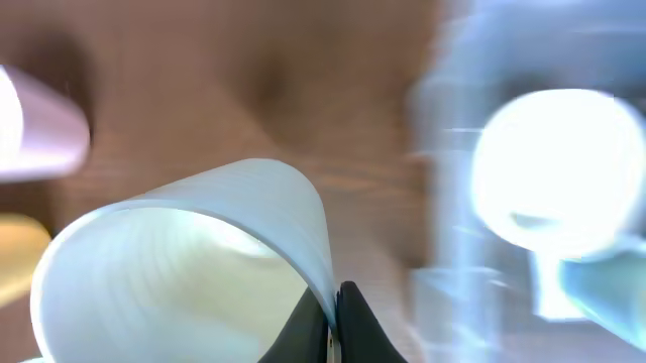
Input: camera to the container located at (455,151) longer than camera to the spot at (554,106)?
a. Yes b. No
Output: a
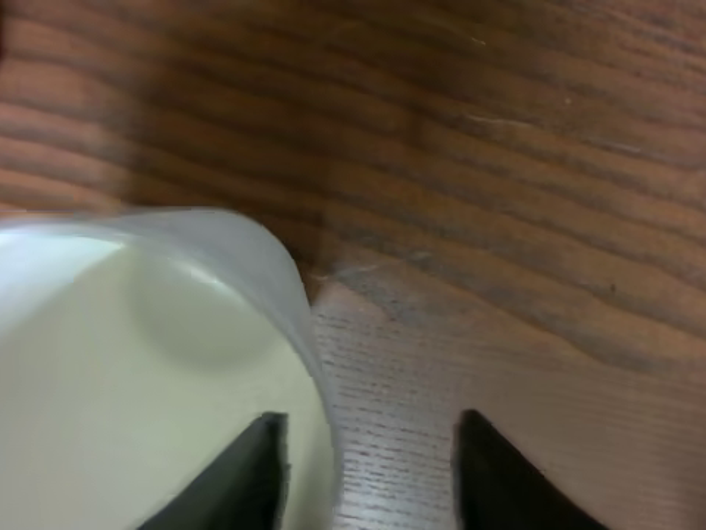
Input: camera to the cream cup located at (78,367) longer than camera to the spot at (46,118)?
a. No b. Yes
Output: a
